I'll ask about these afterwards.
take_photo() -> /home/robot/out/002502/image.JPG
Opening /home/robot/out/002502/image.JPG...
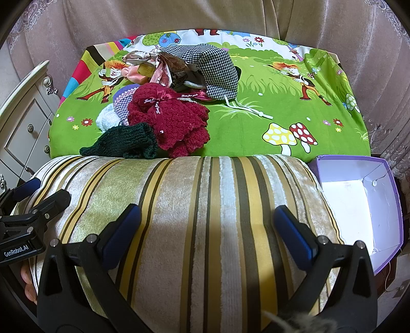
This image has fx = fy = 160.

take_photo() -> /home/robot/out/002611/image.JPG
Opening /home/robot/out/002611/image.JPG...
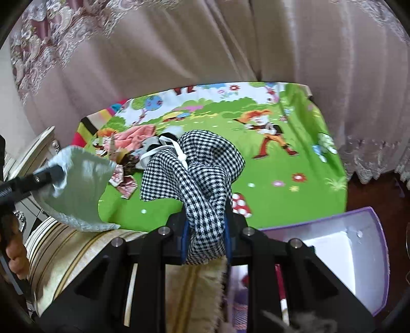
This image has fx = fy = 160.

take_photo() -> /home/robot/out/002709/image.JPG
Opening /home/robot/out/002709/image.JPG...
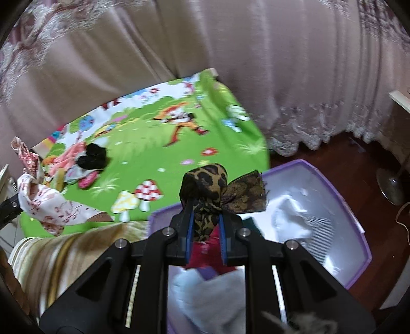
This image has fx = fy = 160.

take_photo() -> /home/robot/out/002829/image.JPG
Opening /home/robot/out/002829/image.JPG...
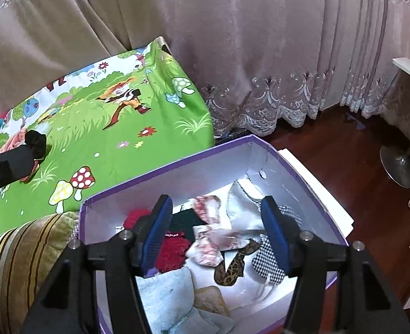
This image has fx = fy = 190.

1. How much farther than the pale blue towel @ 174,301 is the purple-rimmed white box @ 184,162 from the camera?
7 cm
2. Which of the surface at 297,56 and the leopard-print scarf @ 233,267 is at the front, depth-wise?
The leopard-print scarf @ 233,267
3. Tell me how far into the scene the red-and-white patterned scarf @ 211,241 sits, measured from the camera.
25 cm
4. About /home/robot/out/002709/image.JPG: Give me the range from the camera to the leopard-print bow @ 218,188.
10 cm
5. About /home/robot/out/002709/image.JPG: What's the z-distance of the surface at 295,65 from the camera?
56 cm
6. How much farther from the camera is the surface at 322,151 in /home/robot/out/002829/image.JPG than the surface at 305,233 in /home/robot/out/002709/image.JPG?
81 cm
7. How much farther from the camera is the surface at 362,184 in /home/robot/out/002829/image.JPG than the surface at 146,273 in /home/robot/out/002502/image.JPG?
75 cm
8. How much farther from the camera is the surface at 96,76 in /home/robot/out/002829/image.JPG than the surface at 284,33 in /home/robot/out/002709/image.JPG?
12 cm
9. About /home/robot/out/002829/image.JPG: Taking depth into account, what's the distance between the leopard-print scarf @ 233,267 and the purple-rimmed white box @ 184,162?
18 cm
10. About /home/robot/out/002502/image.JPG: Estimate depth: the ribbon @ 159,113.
18 cm
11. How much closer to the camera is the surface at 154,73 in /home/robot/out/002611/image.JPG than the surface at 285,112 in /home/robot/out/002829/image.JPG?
38 cm
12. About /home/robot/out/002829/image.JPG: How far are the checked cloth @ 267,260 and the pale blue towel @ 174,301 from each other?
14 cm
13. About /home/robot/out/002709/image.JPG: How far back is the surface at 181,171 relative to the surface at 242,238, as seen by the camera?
23 cm
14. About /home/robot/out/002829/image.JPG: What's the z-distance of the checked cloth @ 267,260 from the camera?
22 cm
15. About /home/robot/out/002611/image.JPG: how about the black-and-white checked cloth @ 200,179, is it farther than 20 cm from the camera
No
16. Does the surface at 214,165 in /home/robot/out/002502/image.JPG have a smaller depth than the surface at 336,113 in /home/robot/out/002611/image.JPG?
Yes
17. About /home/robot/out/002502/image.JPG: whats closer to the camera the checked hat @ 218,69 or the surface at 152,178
The surface at 152,178
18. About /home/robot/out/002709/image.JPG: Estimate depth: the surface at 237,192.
10 cm
